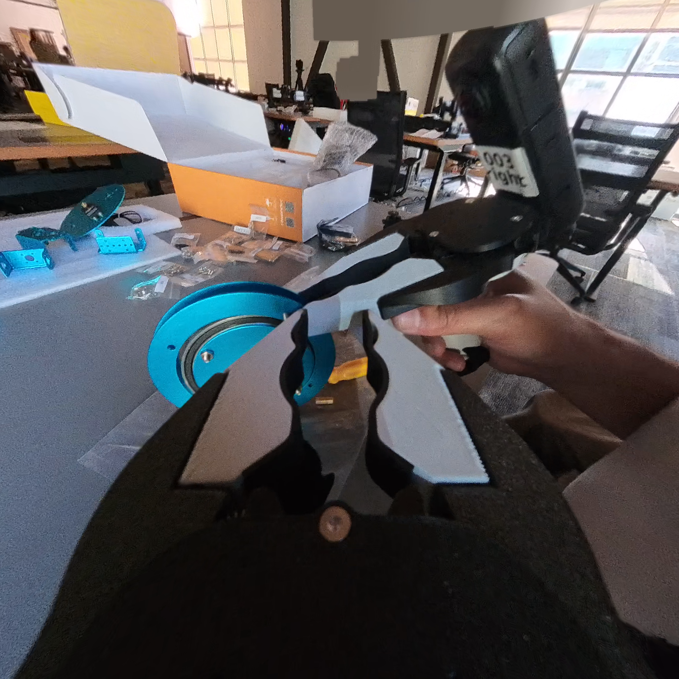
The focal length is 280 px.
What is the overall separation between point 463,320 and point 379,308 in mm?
55

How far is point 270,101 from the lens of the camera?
3844 mm

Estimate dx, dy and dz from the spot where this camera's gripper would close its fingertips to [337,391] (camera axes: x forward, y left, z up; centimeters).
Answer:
(11.1, 0.2, -6.3)

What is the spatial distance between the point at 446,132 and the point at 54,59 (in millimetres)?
6023

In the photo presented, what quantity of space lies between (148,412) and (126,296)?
7.46 inches

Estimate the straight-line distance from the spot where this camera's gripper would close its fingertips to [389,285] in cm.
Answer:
3.3

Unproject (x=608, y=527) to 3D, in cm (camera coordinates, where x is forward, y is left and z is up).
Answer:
(18.1, -17.1, -11.9)

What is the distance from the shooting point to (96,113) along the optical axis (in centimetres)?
53.5

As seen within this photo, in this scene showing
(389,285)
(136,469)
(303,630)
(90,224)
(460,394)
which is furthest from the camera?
(90,224)

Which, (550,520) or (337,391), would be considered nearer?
(550,520)

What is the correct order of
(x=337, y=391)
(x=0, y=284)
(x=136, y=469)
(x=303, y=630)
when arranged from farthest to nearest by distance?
1. (x=0, y=284)
2. (x=337, y=391)
3. (x=136, y=469)
4. (x=303, y=630)

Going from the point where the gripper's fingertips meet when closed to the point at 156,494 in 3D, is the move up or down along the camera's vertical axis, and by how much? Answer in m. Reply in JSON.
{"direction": "down", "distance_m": 0.047}

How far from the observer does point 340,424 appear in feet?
0.782

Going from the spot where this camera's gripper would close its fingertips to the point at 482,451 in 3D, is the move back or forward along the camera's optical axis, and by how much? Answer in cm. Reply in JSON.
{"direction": "back", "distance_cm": 8.4}

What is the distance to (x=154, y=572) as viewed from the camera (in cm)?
4.5

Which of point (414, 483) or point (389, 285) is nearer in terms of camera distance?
point (414, 483)

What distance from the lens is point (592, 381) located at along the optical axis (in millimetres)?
207

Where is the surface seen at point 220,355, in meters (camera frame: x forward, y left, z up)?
(0.179, 0.075, -0.010)

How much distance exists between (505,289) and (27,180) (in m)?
1.432

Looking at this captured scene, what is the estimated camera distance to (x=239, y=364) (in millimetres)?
96

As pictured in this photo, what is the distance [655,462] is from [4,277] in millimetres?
639

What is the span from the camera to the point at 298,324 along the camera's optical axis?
122 millimetres

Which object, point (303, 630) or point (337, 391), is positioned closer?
point (303, 630)

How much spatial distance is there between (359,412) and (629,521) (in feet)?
0.591

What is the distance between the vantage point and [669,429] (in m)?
0.179

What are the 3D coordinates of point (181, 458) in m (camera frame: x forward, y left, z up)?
(0.067, 0.037, -0.028)

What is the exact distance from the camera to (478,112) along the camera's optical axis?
0.142 metres
